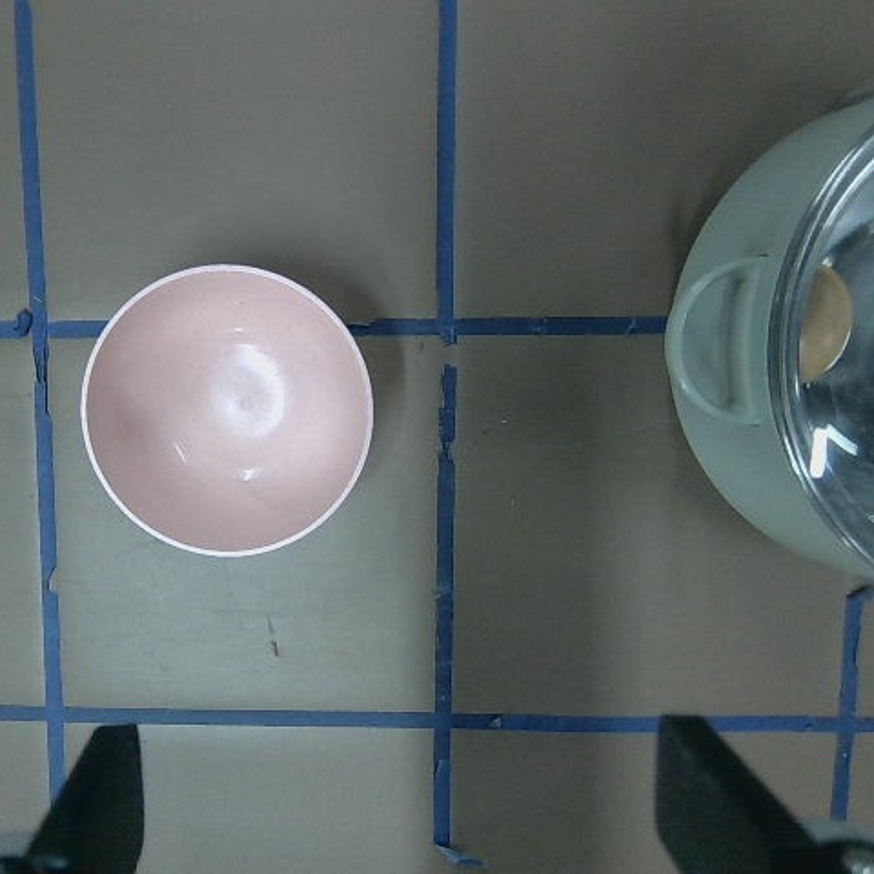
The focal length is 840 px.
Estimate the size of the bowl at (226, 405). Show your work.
Actual size ≈ 14.8 cm
Edge pixels: (81, 411), (372, 411)
Apparent size = 372 - 81 = 291 px
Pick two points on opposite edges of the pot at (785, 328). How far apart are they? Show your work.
Actual size ≈ 19.3 cm
Edge pixels: (785, 139), (785, 545)
Apparent size = 545 - 139 = 406 px
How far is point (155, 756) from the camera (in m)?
0.522
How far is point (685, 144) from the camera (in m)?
0.468
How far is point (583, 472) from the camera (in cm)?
49.1
